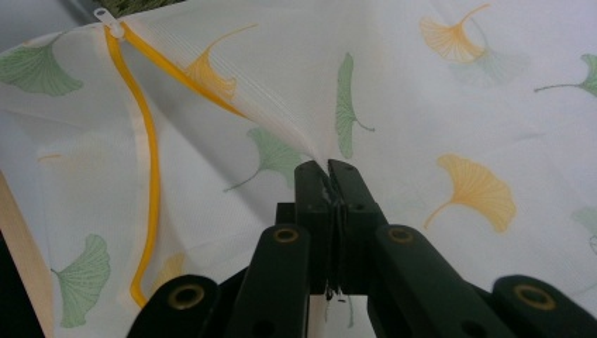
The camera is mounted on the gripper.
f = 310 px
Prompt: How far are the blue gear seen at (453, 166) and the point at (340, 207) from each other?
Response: I don't see a blue gear.

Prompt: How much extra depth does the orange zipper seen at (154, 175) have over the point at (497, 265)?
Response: About 51 mm.

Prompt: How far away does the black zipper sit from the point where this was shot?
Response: I can't spot any black zipper.

